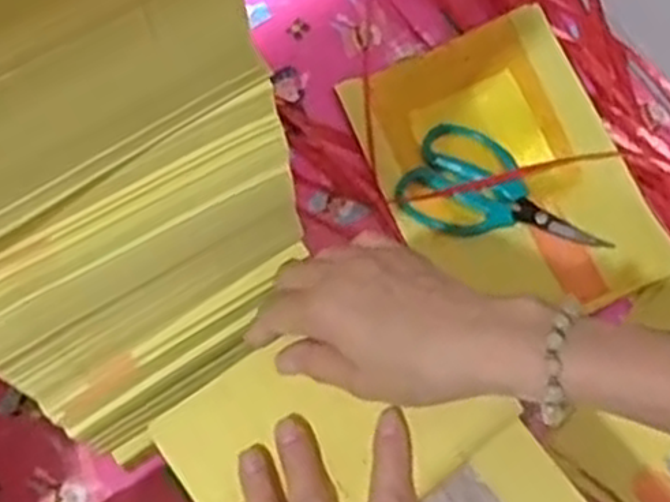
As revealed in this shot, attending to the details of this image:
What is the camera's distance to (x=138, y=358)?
50.6 cm

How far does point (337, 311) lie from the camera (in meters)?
0.447

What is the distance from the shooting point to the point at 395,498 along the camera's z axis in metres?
0.462

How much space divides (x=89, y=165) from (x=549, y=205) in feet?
1.292

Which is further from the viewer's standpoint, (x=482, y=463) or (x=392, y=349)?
(x=482, y=463)

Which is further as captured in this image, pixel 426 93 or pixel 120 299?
pixel 426 93

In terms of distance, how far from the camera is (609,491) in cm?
62.1

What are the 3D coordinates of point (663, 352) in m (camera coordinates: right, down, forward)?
(0.142, 0.044, 0.412)

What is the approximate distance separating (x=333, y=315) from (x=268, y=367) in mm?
72

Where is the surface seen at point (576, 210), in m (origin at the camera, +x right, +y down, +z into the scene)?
(0.177, -0.029, 0.695)

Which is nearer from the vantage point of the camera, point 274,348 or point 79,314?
point 79,314

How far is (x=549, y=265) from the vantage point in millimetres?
668

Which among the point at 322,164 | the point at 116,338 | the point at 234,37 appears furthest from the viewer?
the point at 322,164

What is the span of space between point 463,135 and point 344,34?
125mm

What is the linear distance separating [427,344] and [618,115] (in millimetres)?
350

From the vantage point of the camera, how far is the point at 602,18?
746mm

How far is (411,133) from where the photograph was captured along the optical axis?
2.326 feet

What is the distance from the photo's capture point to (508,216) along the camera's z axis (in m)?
0.682

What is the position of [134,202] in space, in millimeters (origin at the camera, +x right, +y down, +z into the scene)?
(-86, -21, 421)

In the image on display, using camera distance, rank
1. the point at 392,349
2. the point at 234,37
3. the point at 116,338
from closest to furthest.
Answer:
the point at 234,37
the point at 392,349
the point at 116,338

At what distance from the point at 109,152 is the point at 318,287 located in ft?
0.408

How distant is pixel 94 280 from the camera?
44.1 cm

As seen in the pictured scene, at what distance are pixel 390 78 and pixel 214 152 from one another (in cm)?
32.4
